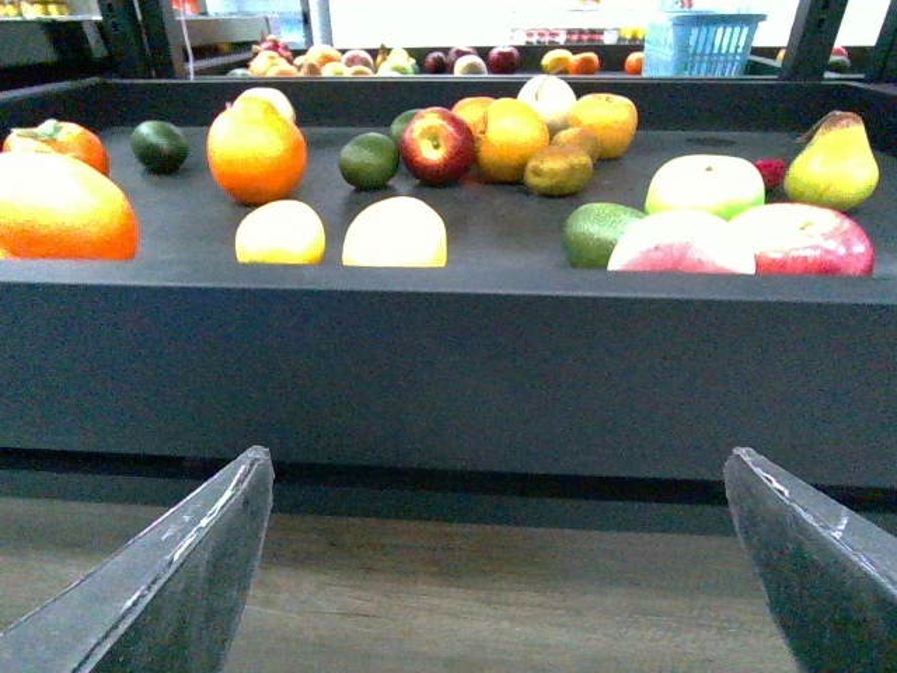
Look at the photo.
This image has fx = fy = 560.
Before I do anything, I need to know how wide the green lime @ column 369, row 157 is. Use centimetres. 6.2 cm
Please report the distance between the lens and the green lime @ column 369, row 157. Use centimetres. 57.6 cm
